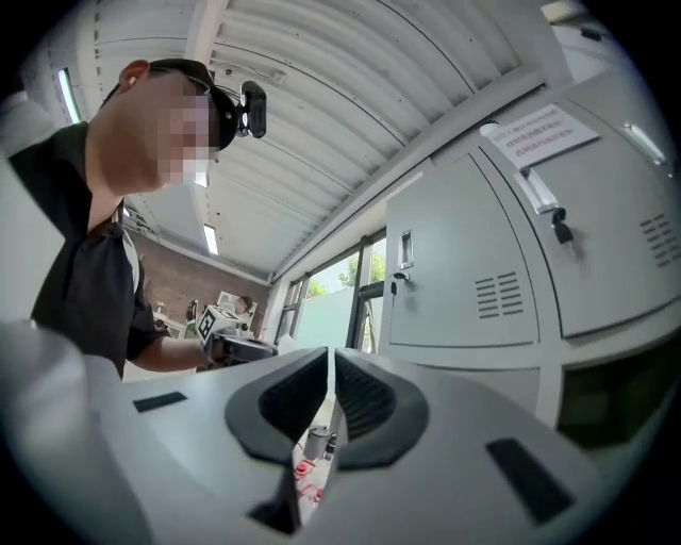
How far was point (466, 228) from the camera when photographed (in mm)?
256

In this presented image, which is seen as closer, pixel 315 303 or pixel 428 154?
pixel 428 154

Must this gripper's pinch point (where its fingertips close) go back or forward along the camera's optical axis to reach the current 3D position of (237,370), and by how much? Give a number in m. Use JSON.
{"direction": "back", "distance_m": 0.041}

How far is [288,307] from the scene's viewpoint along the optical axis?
3600 millimetres

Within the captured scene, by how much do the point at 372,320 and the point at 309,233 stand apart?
173.8 centimetres

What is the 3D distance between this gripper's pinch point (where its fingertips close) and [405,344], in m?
0.24

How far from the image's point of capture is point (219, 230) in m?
2.81

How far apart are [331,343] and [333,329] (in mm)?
168

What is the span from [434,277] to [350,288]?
5.382 ft

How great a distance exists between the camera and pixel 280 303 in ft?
12.40

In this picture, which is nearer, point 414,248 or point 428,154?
point 414,248

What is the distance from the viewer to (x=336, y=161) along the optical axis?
1.41m

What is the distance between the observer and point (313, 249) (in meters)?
2.55

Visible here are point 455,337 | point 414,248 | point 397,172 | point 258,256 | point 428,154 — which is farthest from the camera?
point 258,256

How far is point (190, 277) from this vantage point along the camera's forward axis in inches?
135.35

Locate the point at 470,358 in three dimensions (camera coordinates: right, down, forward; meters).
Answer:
(0.199, 0.127, 0.180)

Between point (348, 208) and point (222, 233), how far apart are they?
9.066 ft

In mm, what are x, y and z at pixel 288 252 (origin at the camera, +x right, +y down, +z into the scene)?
(-979, -400, 3281)

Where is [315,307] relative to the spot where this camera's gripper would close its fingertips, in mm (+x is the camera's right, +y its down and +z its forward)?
(-318, 508, 2421)

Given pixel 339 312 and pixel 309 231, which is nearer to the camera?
pixel 339 312

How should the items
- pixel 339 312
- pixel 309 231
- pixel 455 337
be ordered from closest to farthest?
pixel 455 337 < pixel 339 312 < pixel 309 231

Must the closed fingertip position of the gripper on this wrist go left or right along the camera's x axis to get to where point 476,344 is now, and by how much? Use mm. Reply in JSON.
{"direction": "right", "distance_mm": 215}

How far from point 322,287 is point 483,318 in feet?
8.08

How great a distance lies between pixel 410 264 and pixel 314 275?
2813mm

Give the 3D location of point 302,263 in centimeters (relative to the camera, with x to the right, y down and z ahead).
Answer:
(-60.8, -15.7, 292.2)

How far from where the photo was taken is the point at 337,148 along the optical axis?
1290 mm

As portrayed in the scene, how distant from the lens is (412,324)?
0.955ft
